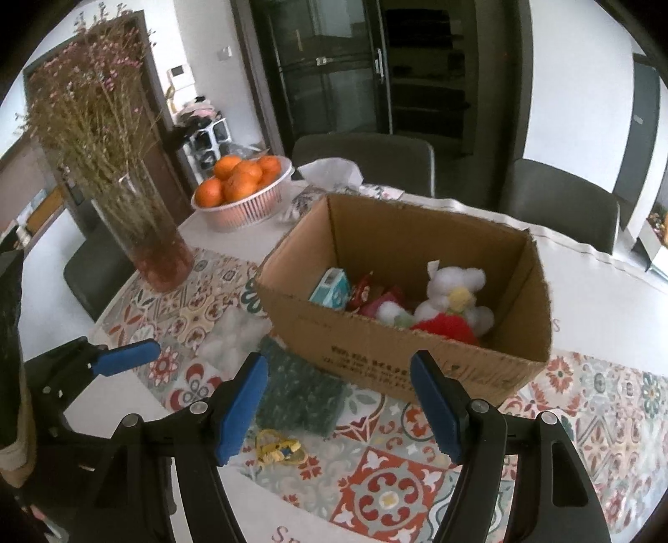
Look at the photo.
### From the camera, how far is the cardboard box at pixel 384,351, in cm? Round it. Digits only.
18

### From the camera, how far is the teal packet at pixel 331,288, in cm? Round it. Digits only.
30

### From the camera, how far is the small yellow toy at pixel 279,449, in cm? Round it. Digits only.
22

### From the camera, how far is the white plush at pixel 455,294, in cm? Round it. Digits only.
24

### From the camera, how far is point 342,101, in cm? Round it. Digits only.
120

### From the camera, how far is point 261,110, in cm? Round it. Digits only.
130

